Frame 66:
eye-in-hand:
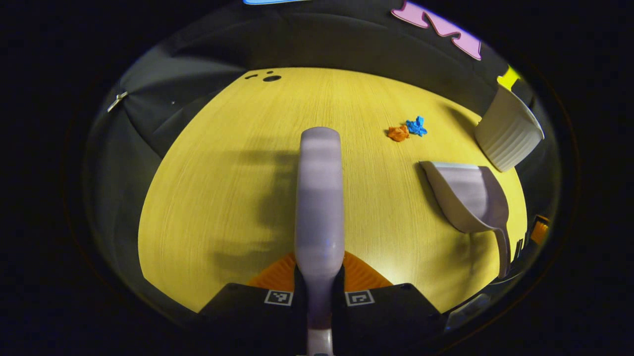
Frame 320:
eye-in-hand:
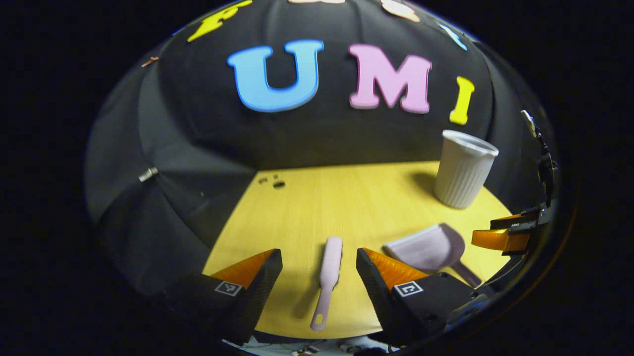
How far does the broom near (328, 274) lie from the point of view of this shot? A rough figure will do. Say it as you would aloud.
twenty-five centimetres
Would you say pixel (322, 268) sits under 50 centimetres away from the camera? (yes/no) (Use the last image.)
yes
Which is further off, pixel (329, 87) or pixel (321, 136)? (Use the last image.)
pixel (321, 136)
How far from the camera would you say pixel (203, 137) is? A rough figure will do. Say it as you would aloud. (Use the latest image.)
sixty centimetres
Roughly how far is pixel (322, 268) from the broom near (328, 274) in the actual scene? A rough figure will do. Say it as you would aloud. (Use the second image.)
two centimetres
